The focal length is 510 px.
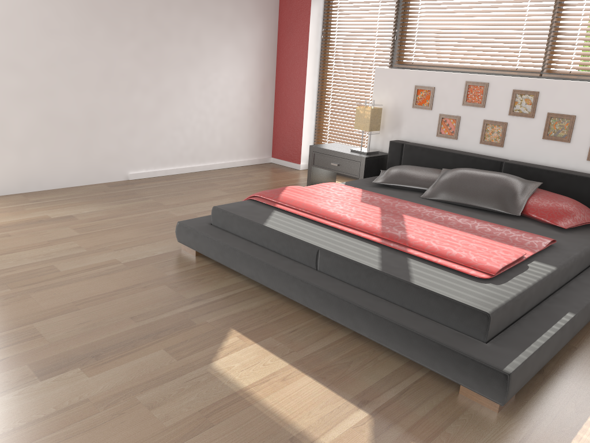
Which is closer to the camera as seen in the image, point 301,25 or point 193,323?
point 193,323

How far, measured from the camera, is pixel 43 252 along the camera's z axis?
3.14 meters

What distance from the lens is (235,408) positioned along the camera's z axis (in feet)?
6.10

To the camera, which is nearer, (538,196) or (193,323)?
(193,323)

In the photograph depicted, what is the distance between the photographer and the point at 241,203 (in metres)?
3.33

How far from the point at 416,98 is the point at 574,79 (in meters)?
1.26

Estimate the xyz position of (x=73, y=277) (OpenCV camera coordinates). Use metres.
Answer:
(-1.23, 0.31, 2.83)

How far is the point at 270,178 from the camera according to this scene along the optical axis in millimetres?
5459

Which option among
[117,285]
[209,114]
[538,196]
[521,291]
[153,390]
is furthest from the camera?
[209,114]

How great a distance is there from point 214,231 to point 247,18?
10.8 ft

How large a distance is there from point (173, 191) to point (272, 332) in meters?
2.66

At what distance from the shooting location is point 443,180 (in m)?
3.74

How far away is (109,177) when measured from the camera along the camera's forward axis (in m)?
4.87

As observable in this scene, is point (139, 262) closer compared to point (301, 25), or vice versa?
point (139, 262)

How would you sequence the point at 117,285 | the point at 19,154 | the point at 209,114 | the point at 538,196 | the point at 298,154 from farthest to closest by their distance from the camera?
the point at 298,154
the point at 209,114
the point at 19,154
the point at 538,196
the point at 117,285

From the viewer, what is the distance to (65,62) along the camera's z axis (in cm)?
433

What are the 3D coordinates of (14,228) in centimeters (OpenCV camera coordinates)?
(-192, 5, 350)

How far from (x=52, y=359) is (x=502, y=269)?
80.1 inches

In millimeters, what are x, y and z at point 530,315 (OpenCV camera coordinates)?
(1061, 425, 2304)

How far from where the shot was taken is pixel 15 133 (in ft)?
13.7

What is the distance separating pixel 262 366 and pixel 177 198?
2.66 metres

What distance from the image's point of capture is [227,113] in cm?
566

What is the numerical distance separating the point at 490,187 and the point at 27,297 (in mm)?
2914
